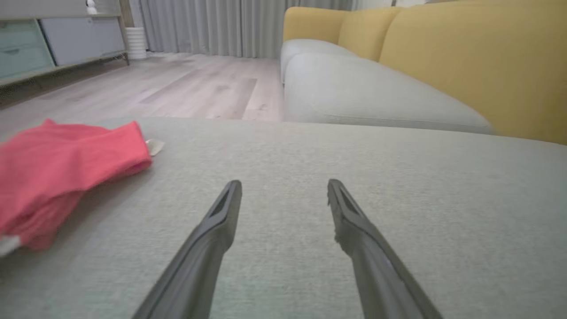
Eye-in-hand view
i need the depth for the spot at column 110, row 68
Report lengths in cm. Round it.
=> 222
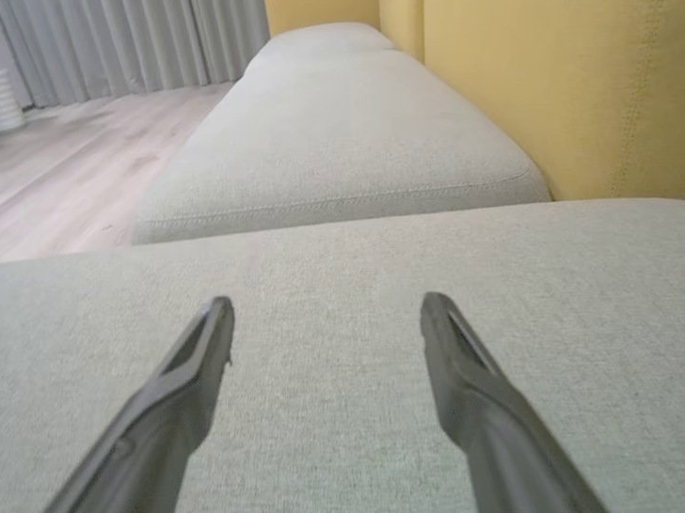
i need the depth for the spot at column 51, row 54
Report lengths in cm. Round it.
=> 336
